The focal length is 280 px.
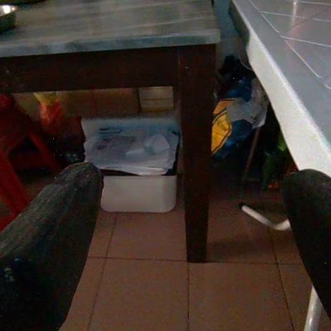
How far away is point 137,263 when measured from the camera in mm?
914

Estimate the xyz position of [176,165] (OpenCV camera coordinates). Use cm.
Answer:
(3.4, -0.1, 91.2)

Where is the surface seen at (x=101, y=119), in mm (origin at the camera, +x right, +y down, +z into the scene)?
(-242, -177, 1054)

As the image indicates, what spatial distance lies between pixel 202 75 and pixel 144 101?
1.958 ft

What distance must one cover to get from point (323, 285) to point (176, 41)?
423mm

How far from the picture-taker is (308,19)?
43.6 centimetres

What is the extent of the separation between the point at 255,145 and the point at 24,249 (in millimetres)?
962

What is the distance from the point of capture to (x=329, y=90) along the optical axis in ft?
0.796

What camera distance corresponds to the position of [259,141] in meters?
0.970

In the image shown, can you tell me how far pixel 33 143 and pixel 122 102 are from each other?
35.1cm

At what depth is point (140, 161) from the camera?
905 millimetres

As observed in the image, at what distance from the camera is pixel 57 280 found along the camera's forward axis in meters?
0.066

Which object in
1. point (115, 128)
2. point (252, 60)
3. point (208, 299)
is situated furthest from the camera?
point (115, 128)

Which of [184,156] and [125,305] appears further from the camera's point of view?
[125,305]

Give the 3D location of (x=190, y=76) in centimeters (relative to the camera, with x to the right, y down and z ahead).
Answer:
(4.3, -15.4, 48.0)

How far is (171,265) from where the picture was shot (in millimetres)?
897

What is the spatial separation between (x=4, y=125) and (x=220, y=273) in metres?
0.793

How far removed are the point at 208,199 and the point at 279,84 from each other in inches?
17.11

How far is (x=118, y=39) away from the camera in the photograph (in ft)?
1.424

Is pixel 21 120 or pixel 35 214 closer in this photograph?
pixel 35 214

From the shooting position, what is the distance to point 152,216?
105.0cm

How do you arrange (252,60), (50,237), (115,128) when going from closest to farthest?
(50,237), (252,60), (115,128)
